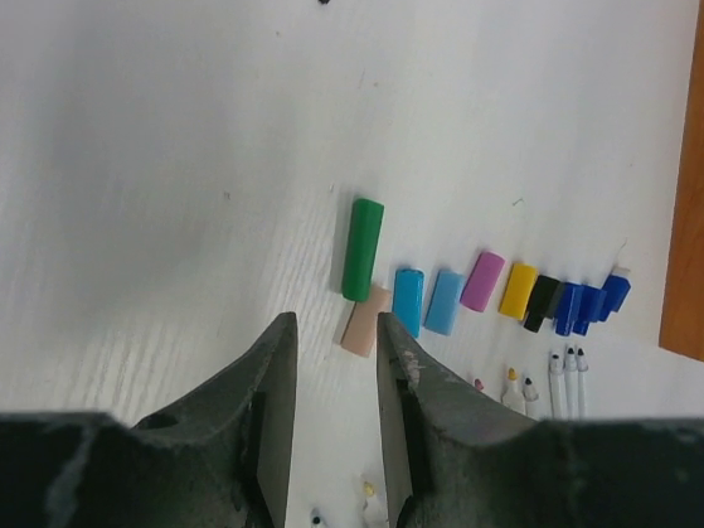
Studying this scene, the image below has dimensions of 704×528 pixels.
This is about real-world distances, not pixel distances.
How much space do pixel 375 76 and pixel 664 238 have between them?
0.320 m

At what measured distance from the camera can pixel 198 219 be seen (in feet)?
0.534

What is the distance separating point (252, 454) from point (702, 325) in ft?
1.468

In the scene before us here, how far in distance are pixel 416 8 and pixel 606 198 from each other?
200 mm

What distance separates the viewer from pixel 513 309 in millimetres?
275

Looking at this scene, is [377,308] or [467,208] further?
[467,208]

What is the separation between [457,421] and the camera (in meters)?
0.073

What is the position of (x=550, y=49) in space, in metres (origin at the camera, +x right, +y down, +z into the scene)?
(0.104, -0.112, 0.255)

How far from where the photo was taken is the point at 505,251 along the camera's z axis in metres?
0.270

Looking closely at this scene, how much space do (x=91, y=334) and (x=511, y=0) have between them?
0.748 ft

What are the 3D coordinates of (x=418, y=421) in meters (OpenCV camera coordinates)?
(0.010, 0.024, 0.075)

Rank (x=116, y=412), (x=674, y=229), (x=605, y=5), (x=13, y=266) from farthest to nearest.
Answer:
(x=674, y=229), (x=605, y=5), (x=116, y=412), (x=13, y=266)

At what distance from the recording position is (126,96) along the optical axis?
142 mm

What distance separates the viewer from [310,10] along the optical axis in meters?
0.170

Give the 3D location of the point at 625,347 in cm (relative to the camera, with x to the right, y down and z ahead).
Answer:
(21.9, 6.7, 39.5)

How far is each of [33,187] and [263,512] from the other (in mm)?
110

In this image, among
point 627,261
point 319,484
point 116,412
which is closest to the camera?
point 116,412

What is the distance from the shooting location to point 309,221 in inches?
7.45

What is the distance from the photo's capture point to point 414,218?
0.223m

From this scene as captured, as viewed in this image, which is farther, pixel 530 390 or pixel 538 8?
pixel 530 390

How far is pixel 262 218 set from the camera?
177 millimetres

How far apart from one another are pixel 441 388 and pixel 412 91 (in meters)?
0.150
